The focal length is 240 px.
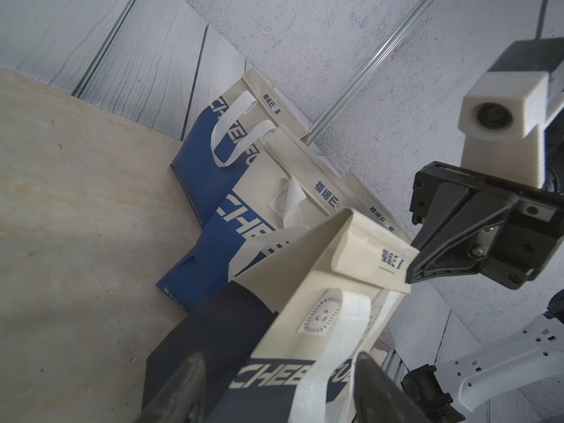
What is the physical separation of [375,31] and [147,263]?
869 mm

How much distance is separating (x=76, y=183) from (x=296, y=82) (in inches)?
25.38

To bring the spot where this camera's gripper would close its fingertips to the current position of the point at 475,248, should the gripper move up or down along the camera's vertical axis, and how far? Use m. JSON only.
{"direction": "up", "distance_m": 0.030}

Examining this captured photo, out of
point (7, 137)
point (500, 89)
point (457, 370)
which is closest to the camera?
point (500, 89)

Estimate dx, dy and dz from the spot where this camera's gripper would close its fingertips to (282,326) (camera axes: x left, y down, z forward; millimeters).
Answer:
(-3, -10, 6)

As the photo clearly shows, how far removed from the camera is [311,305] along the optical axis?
103 mm

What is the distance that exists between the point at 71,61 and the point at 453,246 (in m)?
0.597

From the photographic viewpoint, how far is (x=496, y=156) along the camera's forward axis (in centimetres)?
17.8

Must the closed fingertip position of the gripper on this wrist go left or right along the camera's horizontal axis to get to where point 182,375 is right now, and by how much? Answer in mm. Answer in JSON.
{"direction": "left", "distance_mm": 29}

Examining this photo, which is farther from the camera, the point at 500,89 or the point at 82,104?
the point at 82,104

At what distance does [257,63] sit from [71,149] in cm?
48.3

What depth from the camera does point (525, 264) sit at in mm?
182

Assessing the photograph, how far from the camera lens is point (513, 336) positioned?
0.378 metres

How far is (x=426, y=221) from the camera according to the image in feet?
0.611

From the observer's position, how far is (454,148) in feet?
2.359

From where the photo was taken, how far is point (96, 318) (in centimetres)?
23.2

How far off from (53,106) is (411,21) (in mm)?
940

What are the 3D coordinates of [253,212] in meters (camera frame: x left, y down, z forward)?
(0.030, 0.002, 0.256)

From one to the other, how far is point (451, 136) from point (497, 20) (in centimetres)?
29.0

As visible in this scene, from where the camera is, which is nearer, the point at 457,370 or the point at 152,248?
the point at 152,248

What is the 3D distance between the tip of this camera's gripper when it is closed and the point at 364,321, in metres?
0.050

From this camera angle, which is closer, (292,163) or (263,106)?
(292,163)

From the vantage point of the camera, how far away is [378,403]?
0.215 ft

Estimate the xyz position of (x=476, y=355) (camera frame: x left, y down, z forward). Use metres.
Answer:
(-0.323, 0.225, 0.394)

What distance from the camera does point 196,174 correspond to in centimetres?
43.3

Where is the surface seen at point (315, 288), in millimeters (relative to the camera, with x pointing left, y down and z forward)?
(-14, 32, 103)

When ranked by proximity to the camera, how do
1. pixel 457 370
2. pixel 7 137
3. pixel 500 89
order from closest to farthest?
pixel 500 89
pixel 7 137
pixel 457 370
